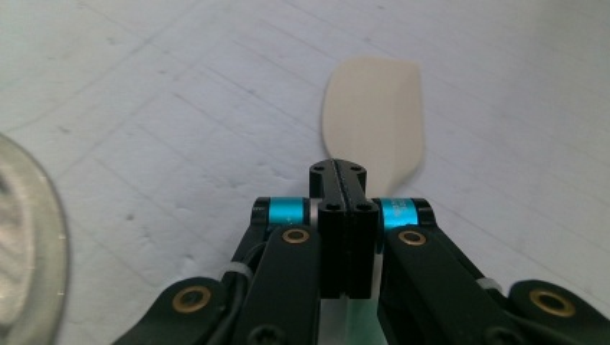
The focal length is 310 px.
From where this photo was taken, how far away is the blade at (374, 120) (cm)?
I'd say 13 cm.

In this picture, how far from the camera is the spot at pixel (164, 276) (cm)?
It's roughly 10 cm from the lens.

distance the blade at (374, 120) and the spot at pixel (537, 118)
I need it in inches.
About 3 in apart.

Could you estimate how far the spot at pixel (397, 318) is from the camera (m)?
0.07 m, roughly.

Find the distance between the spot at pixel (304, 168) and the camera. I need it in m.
Roughly 0.12 m.

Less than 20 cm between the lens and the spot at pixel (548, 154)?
yes

